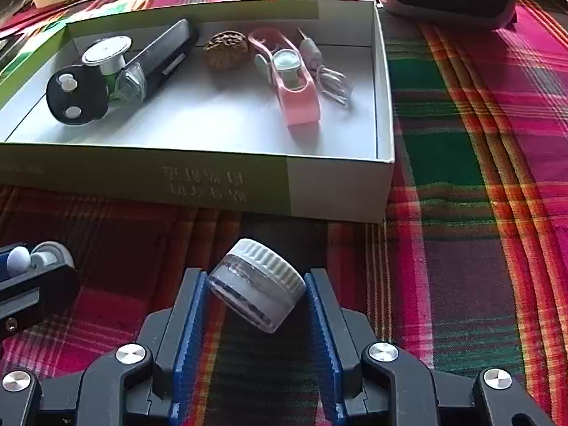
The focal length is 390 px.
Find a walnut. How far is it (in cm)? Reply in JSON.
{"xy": [224, 52], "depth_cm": 22.3}
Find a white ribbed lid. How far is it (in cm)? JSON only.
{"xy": [277, 270], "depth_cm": 10.9}
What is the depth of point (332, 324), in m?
0.09
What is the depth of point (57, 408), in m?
0.06
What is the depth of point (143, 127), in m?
0.21
